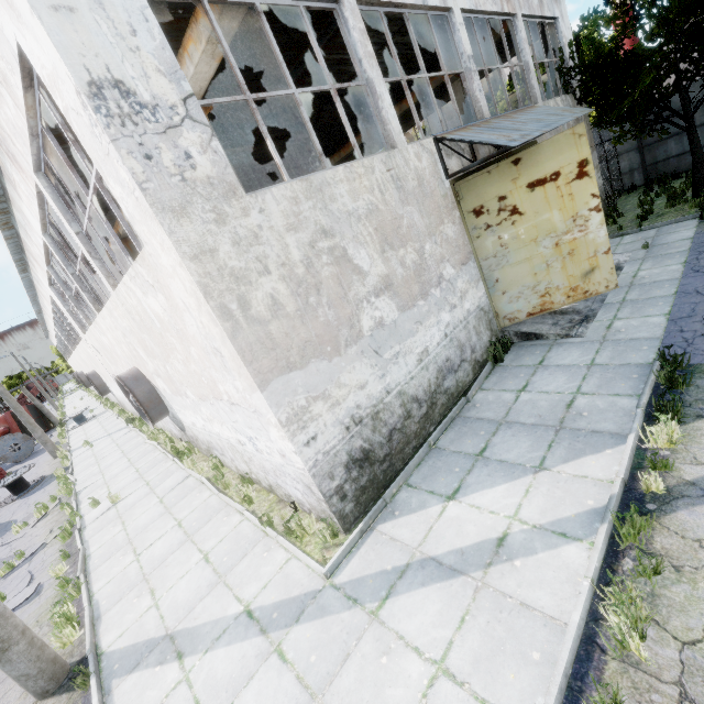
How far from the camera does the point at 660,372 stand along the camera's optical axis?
228 inches

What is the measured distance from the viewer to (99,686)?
17.2ft

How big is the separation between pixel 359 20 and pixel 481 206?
440 cm

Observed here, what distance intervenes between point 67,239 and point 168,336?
5.28 m

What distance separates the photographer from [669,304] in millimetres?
7812

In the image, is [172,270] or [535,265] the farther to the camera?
[535,265]

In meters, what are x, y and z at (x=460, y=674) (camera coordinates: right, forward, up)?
(1.10, 3.57, -3.27)

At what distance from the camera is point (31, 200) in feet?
28.7

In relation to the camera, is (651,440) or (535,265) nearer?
(651,440)

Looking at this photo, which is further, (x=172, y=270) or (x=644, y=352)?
(x=644, y=352)

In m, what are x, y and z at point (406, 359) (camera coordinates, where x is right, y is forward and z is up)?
(1.09, 7.02, -0.14)

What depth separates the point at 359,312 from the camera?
20.6ft

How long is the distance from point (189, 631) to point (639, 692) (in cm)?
576

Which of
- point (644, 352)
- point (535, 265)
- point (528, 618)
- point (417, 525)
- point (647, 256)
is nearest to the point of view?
point (528, 618)

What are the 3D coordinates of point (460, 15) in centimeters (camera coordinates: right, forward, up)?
(273, 887, 847)

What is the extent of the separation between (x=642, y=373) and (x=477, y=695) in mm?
5700

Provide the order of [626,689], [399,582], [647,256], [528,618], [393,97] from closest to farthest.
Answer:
[626,689], [528,618], [399,582], [647,256], [393,97]

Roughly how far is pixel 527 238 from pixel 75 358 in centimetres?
4153

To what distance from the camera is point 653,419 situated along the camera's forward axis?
5.10 meters

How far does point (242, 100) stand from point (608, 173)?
63.6ft

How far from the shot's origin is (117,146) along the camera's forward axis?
4.04 metres

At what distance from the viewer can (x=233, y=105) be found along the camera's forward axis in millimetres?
12867

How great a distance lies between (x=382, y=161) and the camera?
6.82 meters
